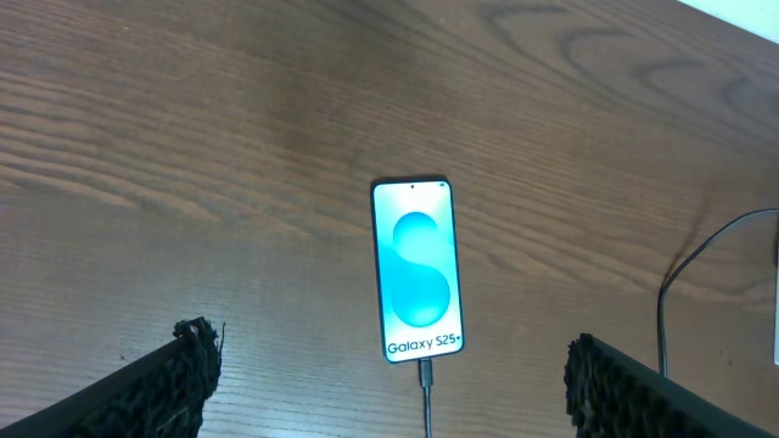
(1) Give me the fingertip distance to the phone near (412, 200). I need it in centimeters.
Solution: 26.5
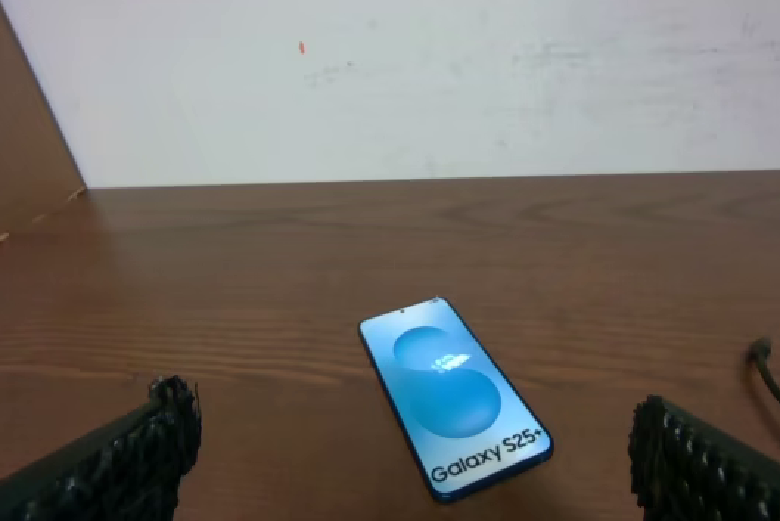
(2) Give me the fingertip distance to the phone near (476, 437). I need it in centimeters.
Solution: 19.9
